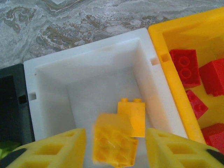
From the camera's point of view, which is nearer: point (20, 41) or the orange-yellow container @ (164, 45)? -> The orange-yellow container @ (164, 45).
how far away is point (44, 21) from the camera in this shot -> 0.224 m.
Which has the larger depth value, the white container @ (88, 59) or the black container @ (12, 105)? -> The black container.
